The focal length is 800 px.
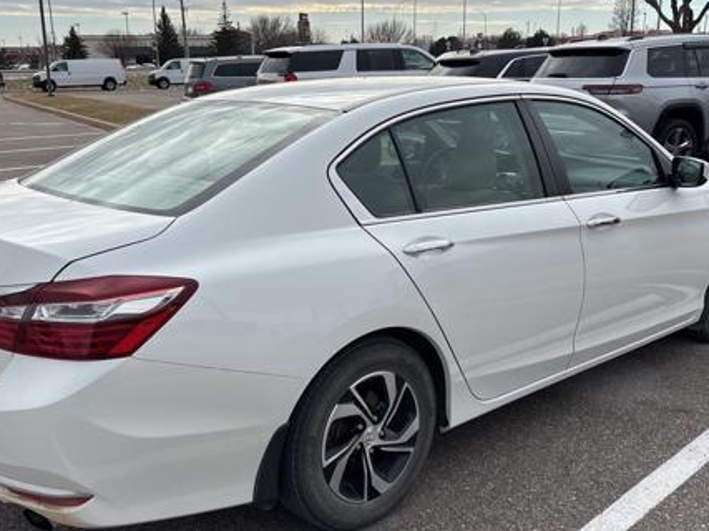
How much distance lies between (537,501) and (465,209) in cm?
116

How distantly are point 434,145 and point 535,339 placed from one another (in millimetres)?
905

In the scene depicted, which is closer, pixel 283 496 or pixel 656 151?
pixel 283 496

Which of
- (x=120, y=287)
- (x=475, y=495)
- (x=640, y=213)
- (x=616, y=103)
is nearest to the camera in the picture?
(x=120, y=287)

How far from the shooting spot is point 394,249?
277 cm

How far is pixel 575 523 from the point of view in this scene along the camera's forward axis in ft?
9.65

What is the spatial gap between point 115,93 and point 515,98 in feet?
136

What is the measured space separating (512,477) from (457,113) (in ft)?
4.90

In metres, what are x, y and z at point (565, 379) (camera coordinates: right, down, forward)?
(1.01, 0.55, 3.88)

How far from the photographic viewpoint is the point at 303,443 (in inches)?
102

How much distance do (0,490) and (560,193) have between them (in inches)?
96.1

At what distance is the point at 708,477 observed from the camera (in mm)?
3255

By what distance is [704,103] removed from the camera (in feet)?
33.9

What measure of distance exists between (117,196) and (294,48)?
13.7 metres

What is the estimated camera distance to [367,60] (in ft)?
53.5

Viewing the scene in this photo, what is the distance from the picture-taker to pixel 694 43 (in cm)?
1038

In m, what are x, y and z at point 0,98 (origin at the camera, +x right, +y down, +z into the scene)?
(-17.19, -8.11, 38.91)

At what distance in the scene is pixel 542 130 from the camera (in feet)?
11.6

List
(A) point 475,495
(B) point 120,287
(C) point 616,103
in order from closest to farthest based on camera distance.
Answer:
(B) point 120,287 < (A) point 475,495 < (C) point 616,103

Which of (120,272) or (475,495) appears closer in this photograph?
(120,272)

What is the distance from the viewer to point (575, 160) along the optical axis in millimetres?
3686

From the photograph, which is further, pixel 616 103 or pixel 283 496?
pixel 616 103

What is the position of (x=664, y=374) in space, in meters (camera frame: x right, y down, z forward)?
(1.64, 0.57, 4.27)
